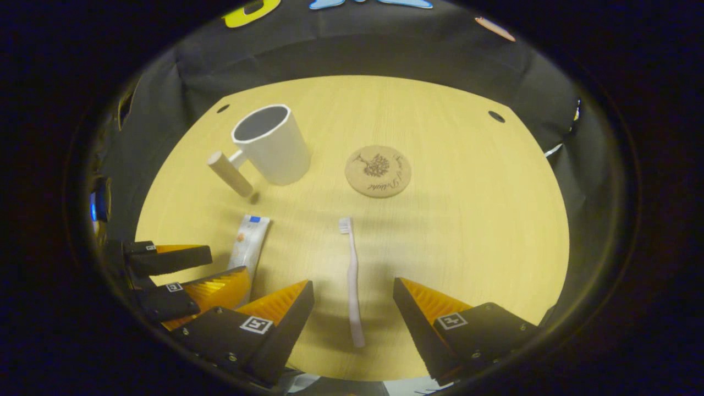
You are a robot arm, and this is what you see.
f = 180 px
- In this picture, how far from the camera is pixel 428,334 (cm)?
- 7.0 cm
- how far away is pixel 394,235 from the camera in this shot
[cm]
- 21.2 cm
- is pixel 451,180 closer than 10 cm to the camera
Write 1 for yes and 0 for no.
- 0
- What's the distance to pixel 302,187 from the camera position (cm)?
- 25.4 cm
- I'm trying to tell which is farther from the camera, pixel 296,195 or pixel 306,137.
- Pixel 306,137
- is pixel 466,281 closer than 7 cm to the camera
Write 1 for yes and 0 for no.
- 0
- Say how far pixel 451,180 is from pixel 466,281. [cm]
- 16.2 cm
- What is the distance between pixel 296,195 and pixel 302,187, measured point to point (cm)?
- 1.6 cm
